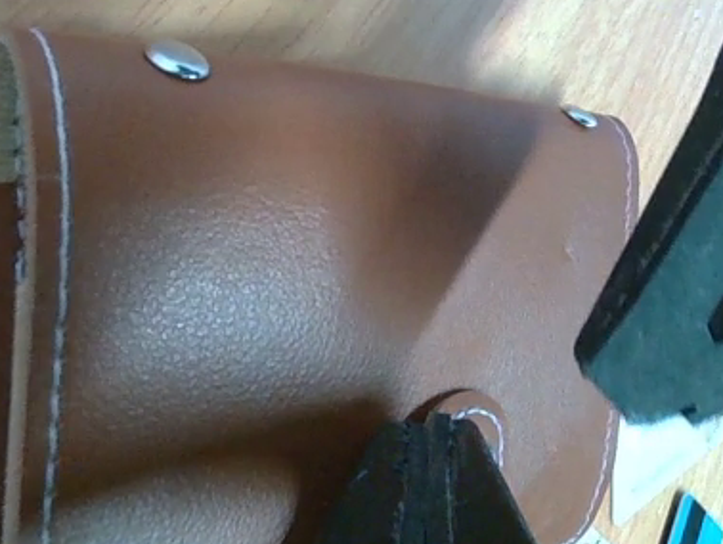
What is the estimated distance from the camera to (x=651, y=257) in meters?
0.080

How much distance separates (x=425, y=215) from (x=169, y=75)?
1.54 inches

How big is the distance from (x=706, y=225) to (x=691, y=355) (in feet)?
0.053

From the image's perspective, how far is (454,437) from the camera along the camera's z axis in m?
0.087

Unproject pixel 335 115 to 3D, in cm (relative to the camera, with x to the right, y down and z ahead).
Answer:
(-0.3, -1.9, 9.2)

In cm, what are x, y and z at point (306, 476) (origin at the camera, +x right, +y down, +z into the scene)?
(-0.6, 2.4, 9.1)

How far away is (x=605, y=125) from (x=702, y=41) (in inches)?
2.93

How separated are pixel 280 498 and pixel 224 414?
13 millimetres

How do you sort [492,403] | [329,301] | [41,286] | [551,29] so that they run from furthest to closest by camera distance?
[551,29]
[492,403]
[329,301]
[41,286]

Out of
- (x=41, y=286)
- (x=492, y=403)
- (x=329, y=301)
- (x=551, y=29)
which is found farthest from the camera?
(x=551, y=29)

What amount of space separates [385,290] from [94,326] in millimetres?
37

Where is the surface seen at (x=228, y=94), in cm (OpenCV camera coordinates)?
(-1.5, -2.0, 8.4)

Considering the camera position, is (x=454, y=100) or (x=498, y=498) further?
(x=454, y=100)

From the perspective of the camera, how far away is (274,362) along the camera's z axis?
0.087 metres

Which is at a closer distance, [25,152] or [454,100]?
[25,152]

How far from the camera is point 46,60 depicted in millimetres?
72

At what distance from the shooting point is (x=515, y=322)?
0.117 metres

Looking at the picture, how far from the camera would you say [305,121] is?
89 mm

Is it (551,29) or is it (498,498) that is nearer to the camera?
(498,498)

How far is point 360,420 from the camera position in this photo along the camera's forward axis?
0.096 metres

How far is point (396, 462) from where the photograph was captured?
0.082 metres

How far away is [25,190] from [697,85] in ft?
0.542

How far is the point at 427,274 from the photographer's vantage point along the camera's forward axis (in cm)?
10.3
